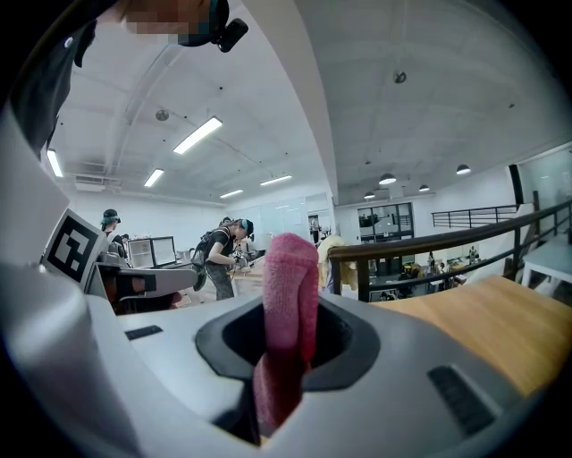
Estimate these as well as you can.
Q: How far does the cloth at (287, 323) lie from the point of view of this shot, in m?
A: 0.070
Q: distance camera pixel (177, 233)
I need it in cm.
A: 418.4
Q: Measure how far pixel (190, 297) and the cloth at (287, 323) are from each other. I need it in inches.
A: 124.3
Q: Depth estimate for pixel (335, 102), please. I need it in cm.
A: 199.8
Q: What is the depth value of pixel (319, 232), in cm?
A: 527.2
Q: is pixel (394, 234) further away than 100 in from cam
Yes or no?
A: yes
